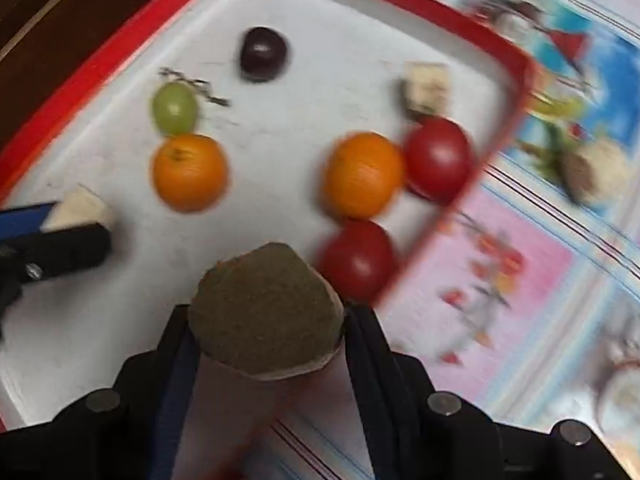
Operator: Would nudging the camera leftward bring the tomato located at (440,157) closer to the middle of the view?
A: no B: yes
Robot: A
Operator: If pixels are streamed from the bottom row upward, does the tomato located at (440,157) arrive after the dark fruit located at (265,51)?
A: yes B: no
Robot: B
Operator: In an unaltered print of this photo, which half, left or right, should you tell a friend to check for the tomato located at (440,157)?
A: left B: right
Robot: B
